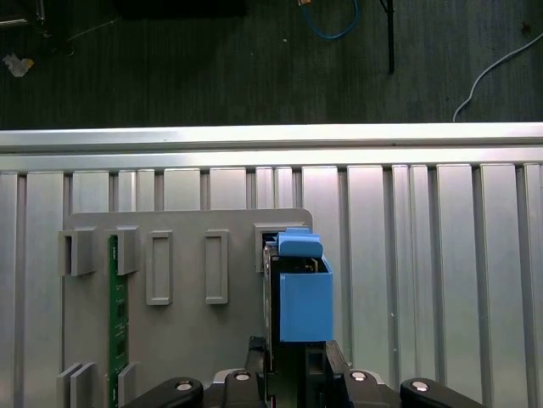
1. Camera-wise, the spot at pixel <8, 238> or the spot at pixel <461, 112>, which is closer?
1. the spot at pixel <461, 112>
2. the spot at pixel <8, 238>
2
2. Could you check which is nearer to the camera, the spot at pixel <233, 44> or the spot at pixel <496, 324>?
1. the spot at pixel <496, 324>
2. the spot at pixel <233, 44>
1
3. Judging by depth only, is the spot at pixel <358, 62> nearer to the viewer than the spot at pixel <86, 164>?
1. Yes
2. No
2
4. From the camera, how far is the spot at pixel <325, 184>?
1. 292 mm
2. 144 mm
1
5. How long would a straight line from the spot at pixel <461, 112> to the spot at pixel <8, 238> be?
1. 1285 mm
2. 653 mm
1
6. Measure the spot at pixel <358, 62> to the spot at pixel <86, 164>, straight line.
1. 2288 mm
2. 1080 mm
2
